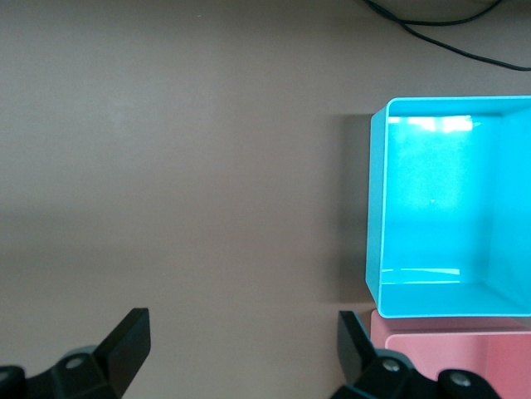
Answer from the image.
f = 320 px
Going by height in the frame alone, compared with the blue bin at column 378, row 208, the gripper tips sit lower.
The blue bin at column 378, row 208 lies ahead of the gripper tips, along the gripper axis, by 320 mm.
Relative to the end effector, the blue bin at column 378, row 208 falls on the right.
